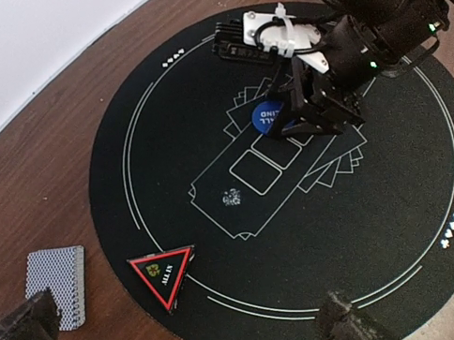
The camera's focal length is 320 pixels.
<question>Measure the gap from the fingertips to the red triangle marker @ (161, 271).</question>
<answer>0.194 meters.</answer>
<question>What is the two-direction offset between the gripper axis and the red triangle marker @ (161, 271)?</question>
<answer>0.024 meters to the left, then 0.128 meters down.</answer>
